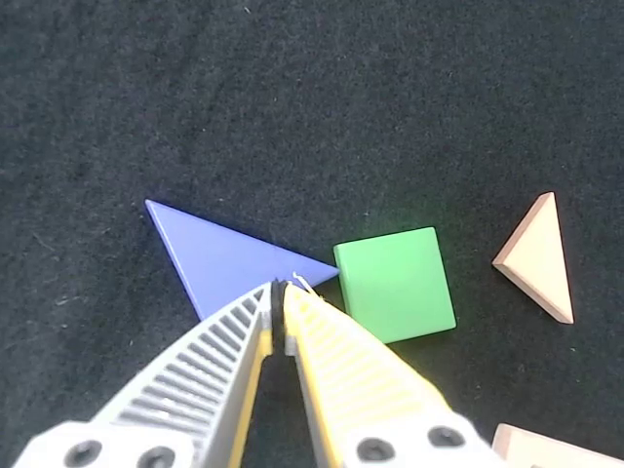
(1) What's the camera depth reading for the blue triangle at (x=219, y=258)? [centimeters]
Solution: 14.0 cm.
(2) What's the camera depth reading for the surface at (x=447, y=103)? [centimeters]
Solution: 16.9 cm.
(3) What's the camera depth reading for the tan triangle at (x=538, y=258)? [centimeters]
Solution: 15.9 cm.
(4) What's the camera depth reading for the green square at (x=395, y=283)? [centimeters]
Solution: 14.7 cm.
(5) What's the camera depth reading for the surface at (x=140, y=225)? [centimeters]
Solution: 14.5 cm.
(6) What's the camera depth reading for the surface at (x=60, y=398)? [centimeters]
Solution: 13.4 cm.
